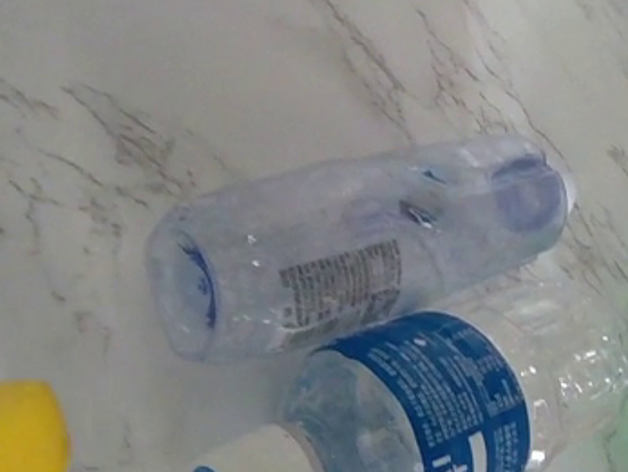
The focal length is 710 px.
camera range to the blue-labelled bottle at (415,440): 18.1 cm
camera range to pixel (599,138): 40.8 cm
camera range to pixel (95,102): 23.3 cm
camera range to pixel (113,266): 21.9 cm
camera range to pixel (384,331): 20.8 cm
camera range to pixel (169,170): 24.0 cm
